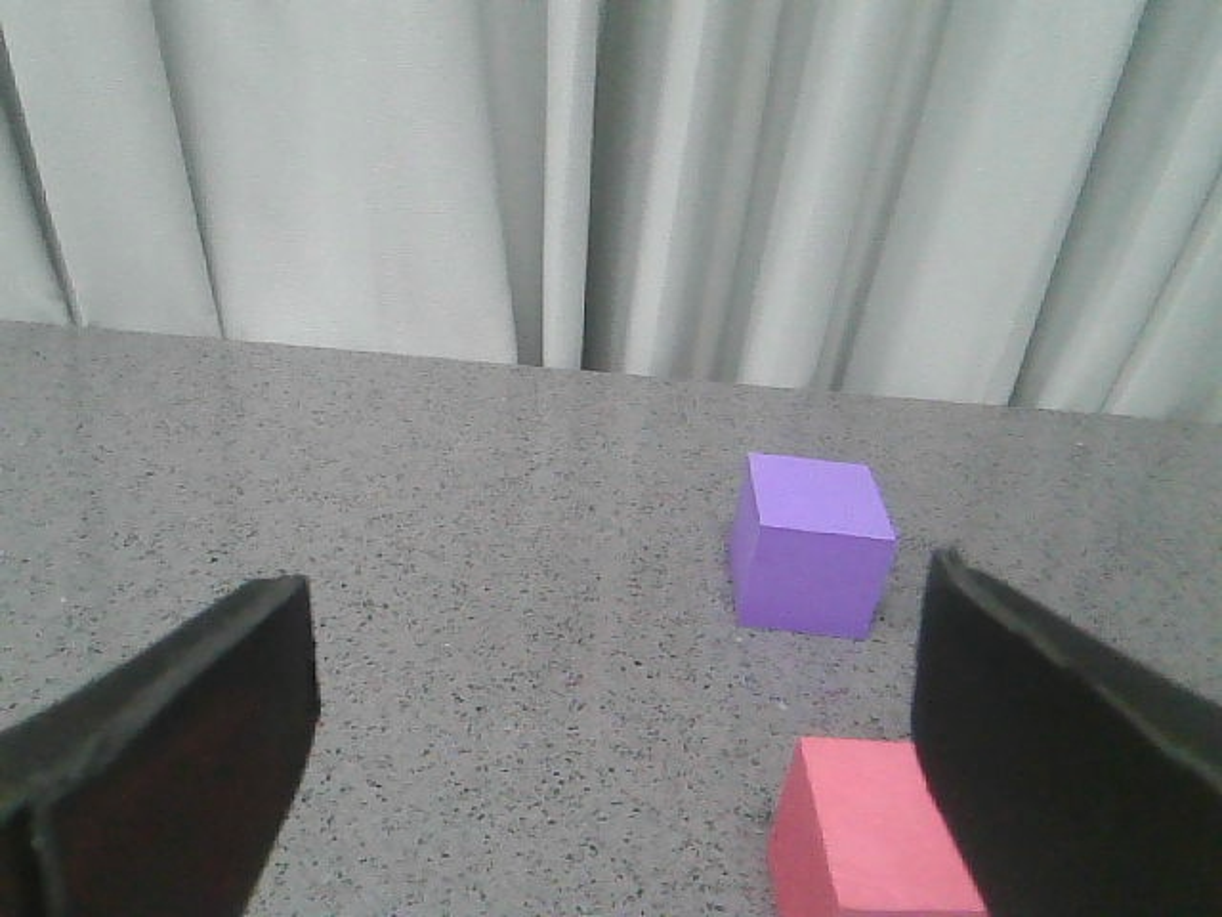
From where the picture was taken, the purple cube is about 16.3 inches away.
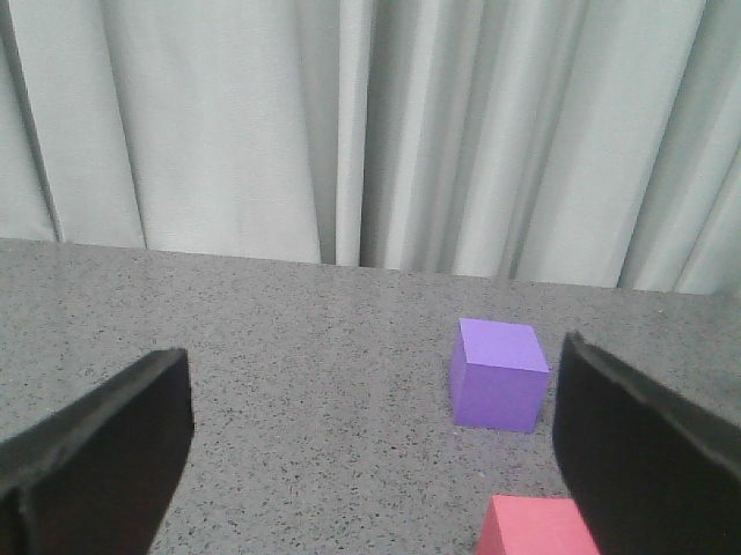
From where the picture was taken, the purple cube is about 16.4 inches away.
